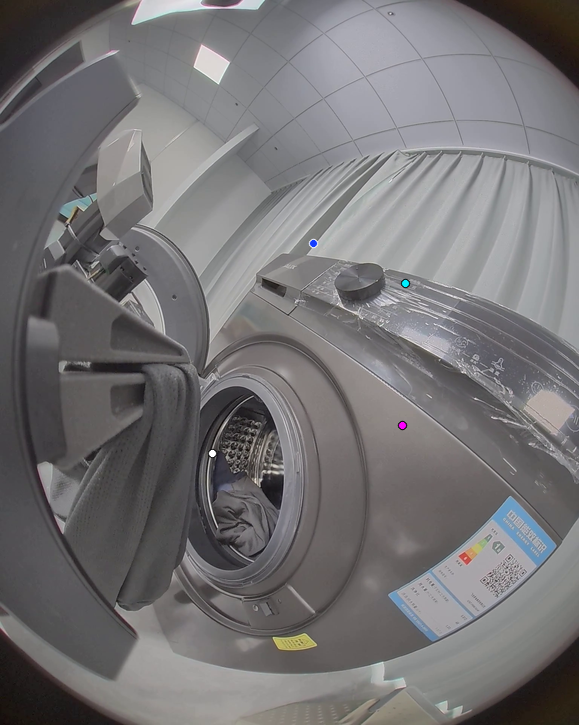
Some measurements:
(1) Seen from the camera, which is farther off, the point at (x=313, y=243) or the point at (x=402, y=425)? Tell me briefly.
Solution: The point at (x=313, y=243).
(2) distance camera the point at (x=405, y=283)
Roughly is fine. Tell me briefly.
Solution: It's roughly 7 inches from the lens.
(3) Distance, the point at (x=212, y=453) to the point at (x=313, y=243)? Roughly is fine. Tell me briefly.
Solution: Straight line: 59 inches.
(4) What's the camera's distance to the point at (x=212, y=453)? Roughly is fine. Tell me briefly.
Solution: Estimated at 16 inches.
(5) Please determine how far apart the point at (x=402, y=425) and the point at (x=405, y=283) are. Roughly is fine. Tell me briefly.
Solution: That's roughly 6 inches.
